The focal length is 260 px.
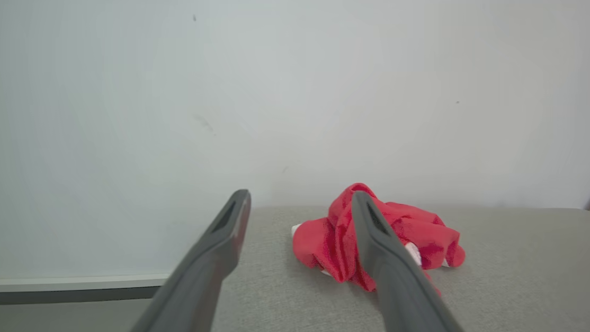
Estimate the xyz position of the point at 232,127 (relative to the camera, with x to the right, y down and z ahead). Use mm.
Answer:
(-115, -71, 481)

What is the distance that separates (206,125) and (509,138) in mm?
719

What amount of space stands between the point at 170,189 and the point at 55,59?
0.262 m

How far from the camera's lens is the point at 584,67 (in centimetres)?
58.4

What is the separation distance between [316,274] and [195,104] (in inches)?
13.55

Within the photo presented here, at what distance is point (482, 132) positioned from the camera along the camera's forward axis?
0.601 meters

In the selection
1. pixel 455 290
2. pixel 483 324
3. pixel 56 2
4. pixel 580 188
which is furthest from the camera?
pixel 580 188

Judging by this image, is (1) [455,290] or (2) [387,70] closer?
(1) [455,290]

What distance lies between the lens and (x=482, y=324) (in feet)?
0.769

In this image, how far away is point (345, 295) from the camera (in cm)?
25.9

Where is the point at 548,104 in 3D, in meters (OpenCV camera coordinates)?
(0.636, -0.156, 0.607)

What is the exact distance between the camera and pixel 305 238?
0.830 feet

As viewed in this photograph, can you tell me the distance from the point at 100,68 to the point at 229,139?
218 millimetres

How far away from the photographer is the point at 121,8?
0.379m

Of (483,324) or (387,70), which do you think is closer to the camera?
(483,324)

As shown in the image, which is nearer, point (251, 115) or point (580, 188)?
point (251, 115)

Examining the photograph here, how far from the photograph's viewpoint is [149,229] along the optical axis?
527 millimetres

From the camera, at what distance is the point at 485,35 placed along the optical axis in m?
0.501

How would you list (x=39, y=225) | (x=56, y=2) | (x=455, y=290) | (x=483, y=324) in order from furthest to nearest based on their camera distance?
(x=39, y=225) → (x=56, y=2) → (x=455, y=290) → (x=483, y=324)

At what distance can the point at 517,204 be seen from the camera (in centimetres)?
75.7

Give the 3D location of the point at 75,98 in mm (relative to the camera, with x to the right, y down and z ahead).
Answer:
(-345, -105, 410)

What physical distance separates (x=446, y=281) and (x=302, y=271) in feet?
0.561

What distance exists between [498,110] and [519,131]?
0.370 feet
